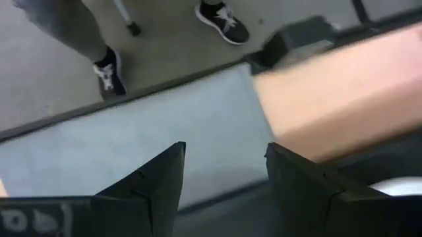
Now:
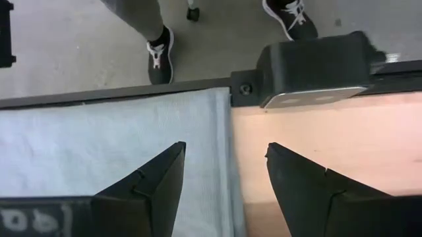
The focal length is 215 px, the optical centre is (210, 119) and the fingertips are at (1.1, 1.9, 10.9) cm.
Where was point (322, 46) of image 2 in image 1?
[304, 26]
